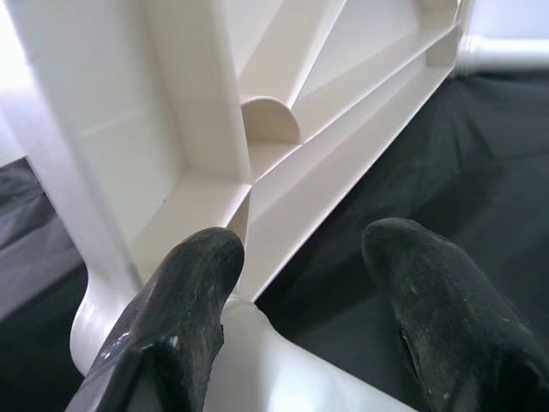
i need the depth for point (178, 263)
Tell me briefly.
The depth is 7.3 centimeters.
point (328, 162) or point (159, 160) nearer to camera
Tell me briefly.
Going with point (159, 160).
If you measured from the camera, how much farther would point (480, 88) be than point (159, 103)? Tell me briefly.
by 27.5 centimeters
distance point (378, 260) and point (529, 15)
Tell me briefly.
Best guess: 44.8 centimeters.
How far back from the lens is point (378, 260)? Tell me briefly.
Looks like 9.3 centimeters.
